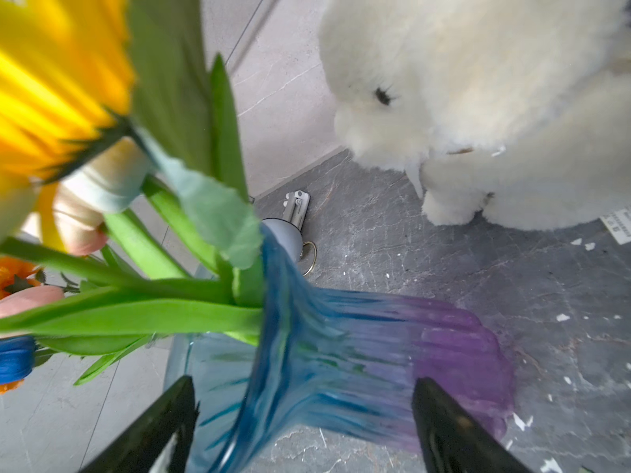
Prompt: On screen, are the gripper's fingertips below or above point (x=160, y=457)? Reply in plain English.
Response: In the shot, the gripper's fingertips are above point (x=160, y=457).

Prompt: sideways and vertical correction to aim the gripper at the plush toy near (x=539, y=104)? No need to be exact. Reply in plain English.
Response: 8 cm to the right and 9 cm up, then it's aligned.

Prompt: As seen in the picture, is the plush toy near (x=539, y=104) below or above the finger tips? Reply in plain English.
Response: The plush toy near (x=539, y=104) appears above the finger tips in the picture.

